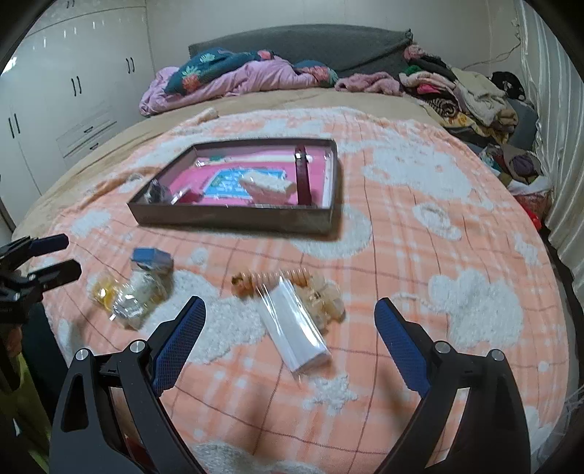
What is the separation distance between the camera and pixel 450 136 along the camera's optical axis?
47.7 cm

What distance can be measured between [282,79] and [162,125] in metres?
0.815

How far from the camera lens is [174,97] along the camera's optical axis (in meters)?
1.218

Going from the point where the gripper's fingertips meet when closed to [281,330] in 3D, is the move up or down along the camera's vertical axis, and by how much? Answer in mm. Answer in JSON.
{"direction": "down", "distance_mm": 35}

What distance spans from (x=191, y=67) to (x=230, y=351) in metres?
1.700

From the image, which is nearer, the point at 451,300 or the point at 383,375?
the point at 383,375

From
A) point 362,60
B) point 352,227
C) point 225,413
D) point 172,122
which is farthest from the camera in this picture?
point 362,60

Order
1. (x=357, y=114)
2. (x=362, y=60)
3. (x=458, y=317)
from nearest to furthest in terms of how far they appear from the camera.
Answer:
1. (x=458, y=317)
2. (x=357, y=114)
3. (x=362, y=60)

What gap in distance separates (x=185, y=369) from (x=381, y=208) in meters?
0.290

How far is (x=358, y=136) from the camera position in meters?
0.498

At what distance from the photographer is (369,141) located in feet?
1.561

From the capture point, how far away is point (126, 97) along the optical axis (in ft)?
5.438

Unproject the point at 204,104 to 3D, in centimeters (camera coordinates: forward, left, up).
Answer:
(117.1, 54.7, 86.6)

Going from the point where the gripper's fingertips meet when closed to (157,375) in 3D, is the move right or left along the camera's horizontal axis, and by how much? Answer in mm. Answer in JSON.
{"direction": "left", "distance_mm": 48}

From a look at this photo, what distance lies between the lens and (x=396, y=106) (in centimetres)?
83.3

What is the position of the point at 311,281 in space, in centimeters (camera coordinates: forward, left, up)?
(20.1, -1.9, -3.8)

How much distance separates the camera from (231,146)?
1.398 feet

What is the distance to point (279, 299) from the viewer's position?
18.2 centimetres

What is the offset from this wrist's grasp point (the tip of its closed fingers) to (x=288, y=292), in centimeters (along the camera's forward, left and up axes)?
(5.3, 0.2, -0.8)

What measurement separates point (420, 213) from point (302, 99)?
0.938m

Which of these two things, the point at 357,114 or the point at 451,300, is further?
the point at 357,114

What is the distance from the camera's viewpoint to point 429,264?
20.8 cm

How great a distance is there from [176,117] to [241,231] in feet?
3.765

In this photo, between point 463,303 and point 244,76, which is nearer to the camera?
point 463,303

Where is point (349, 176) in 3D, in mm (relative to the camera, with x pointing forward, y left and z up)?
(348, -98, 104)

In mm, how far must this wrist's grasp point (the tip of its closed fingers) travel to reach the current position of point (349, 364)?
80

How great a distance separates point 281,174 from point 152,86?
5.876ft
